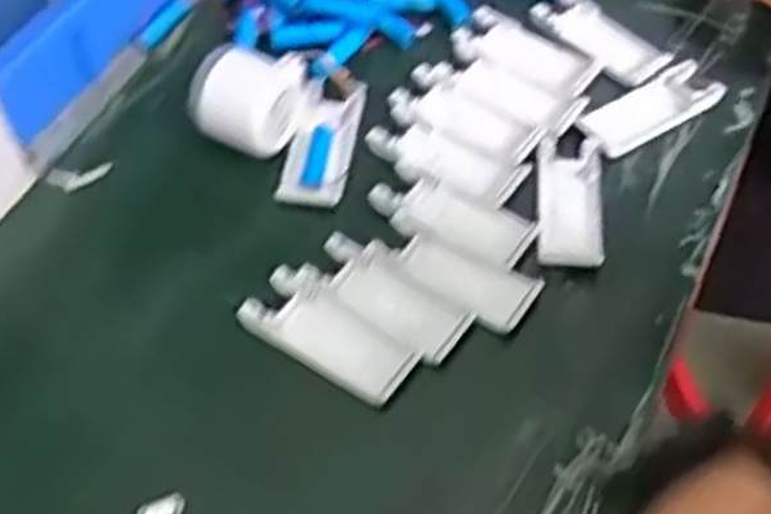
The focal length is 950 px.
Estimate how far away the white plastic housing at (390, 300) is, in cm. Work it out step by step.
Endpoints: (325, 247), (459, 342)
Real span ≈ 9.8 cm
Span in pixels = √((459 − 325)² + (342 − 247)²) = 164 px
Distance from the camera = focal length × real span ÷ span in pixels = 950 × 9.8 ÷ 164 = 56.8 cm
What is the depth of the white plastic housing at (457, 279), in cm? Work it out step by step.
Endpoints: (391, 255), (531, 309)
Real span ≈ 9.1 cm
Span in pixels = √((531 − 391)² + (309 − 255)²) = 150 px
Distance from the camera = focal length × real span ÷ span in pixels = 950 × 9.1 ÷ 150 = 57.6 cm
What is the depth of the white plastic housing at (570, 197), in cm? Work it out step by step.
Endpoints: (582, 140), (585, 270)
Real span ≈ 8.4 cm
Span in pixels = √((585 − 582)² + (270 − 140)²) = 130 px
Distance from the camera = focal length × real span ÷ span in pixels = 950 × 8.4 ÷ 130 = 61.4 cm
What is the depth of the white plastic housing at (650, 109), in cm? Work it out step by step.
Endpoints: (598, 152), (722, 83)
Real span ≈ 9.9 cm
Span in pixels = √((722 − 598)² + (152 − 83)²) = 142 px
Distance from the camera = focal length × real span ÷ span in pixels = 950 × 9.9 ÷ 142 = 66.2 cm
